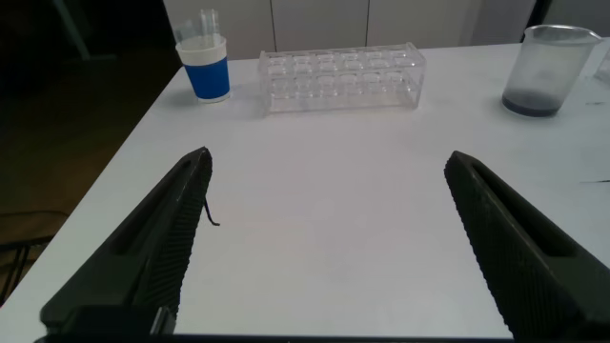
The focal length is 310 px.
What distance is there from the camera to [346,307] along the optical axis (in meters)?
0.247

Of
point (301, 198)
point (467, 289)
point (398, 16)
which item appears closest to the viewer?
point (467, 289)

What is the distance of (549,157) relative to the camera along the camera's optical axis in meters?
0.367

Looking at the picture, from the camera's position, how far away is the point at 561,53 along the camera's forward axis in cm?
37.1

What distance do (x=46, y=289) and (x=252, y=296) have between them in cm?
18.8

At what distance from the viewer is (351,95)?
46.7 centimetres

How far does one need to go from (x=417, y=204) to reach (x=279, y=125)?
0.226 m

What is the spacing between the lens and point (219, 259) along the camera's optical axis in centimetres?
28.8

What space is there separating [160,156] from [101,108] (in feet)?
7.093

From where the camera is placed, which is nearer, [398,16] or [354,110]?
[354,110]

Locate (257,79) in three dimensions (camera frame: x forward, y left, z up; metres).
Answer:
(0.583, 0.079, 0.172)

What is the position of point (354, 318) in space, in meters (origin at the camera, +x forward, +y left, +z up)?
(0.239, -0.043, -0.116)

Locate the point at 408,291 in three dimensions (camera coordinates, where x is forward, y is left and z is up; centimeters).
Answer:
(25.3, -9.0, -10.0)

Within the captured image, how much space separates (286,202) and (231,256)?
0.273 feet

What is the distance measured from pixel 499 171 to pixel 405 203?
128 millimetres

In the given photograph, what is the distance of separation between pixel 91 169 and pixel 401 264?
1.847m

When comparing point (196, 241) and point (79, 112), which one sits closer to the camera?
point (196, 241)

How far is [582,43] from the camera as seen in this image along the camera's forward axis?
366 mm

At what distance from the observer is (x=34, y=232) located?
1.340 meters

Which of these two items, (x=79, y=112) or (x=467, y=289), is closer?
(x=467, y=289)

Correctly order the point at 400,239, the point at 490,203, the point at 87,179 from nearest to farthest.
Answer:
the point at 490,203 → the point at 400,239 → the point at 87,179

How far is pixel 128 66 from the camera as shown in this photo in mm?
2666

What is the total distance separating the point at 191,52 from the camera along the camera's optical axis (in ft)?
1.527
